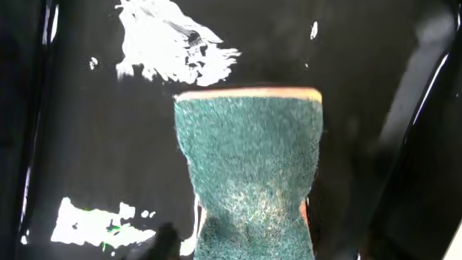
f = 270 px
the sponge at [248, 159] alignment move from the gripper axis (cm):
left 0.7, then up 2.2
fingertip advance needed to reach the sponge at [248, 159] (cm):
1.8
